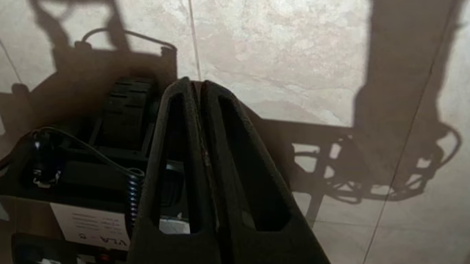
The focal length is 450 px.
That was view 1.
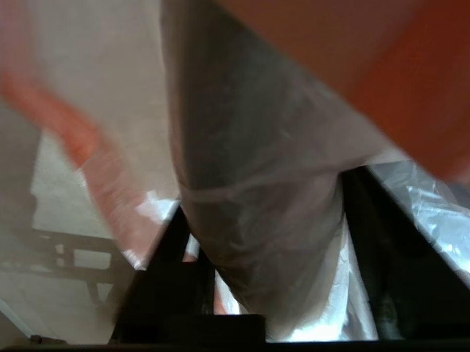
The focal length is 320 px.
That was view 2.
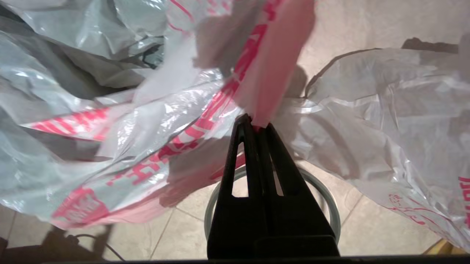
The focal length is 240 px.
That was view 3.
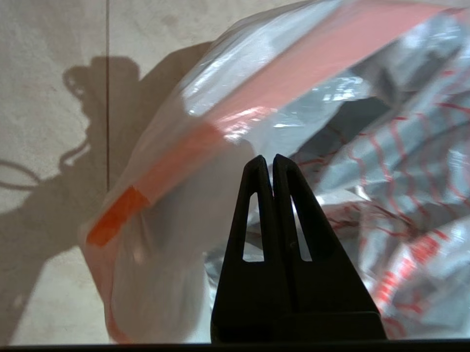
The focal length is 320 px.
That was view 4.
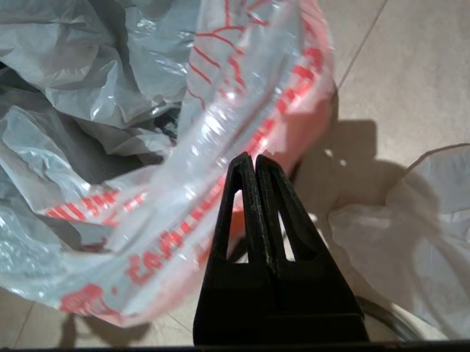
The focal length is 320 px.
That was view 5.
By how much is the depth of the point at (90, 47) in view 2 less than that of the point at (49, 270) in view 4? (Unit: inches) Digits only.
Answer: 3.5
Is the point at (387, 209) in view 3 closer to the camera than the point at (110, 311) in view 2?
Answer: yes
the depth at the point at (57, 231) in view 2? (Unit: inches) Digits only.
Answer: 21.7
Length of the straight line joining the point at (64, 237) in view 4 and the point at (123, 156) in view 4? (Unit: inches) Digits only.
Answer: 5.0
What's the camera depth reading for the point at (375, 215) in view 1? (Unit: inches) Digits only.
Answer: 33.2
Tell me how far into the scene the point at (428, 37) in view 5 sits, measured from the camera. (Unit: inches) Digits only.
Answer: 15.2
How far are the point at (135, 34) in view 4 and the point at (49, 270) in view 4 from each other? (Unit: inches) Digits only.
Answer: 12.5
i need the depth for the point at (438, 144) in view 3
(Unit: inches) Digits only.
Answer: 9.0
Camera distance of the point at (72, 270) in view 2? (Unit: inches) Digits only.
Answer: 24.8
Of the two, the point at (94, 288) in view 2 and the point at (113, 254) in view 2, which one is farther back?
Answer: point at (94, 288) in view 2
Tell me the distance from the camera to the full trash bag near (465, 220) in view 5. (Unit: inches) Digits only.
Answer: 11.2
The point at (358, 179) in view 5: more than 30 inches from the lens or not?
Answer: no
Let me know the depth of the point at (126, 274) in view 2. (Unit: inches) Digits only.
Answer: 24.1
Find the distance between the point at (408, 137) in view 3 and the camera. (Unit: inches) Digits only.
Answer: 9.8
